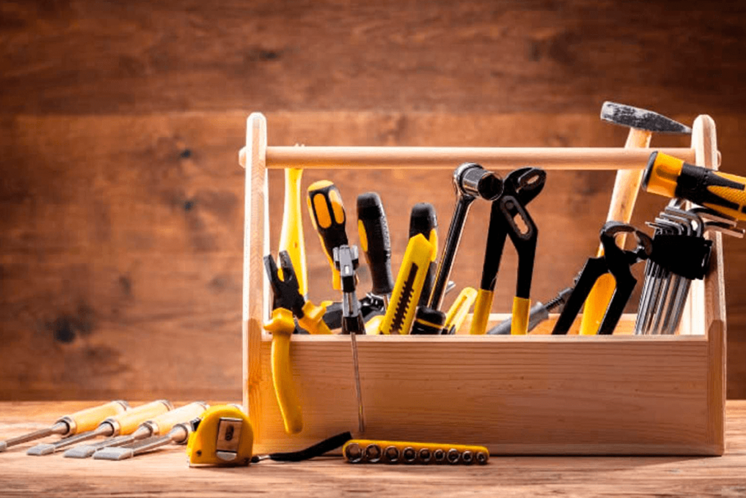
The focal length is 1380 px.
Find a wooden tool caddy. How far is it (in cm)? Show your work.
Position in the image: (489, 367)
Endpoints: (243, 303), (724, 382)
Size in the image = √((724 - 243)² + (382 - 303)²) = 487 px
True size ≈ 46.3 cm
Distance from the camera = focal length × true size / size in the image = 1380 × 46.3 / 487 = 131.2 cm
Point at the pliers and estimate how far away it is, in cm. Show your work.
Position in the image: (283, 334)
Endpoints: (285, 250), (289, 432)
Size in the image = √((289 - 285)² + (432 - 250)²) = 182 px
True size ≈ 17.1 cm
Distance from the camera = focal length × true size / size in the image = 1380 × 17.1 / 182 = 129.7 cm
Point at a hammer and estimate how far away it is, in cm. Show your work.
Position in the image: (624, 193)
Endpoints: (589, 334), (645, 110)
Size in the image = √((645 - 589)² + (334 - 110)²) = 231 px
True size ≈ 24.4 cm
Distance from the camera = focal length × true size / size in the image = 1380 × 24.4 / 231 = 145.8 cm
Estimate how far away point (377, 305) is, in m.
1.472
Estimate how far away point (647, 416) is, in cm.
131.4
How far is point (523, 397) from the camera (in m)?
1.312
